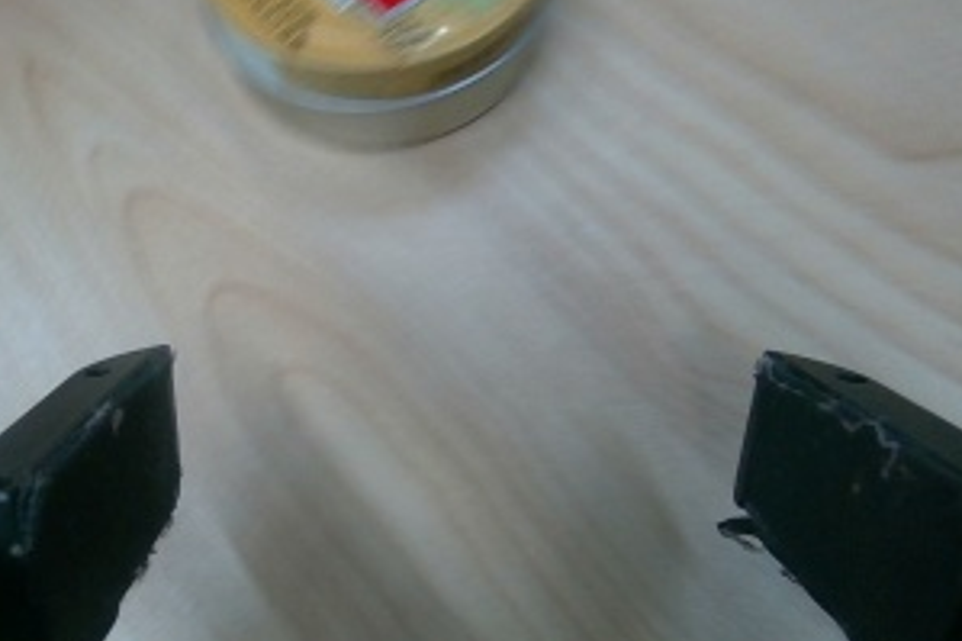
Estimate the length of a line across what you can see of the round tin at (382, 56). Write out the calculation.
Real size: about 5.6 cm
Edges: (233, 56), (526, 56)
Size in pixels = 526 - 233 = 293 px
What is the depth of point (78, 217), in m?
0.141
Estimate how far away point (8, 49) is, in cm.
15.8
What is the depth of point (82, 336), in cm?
13.2
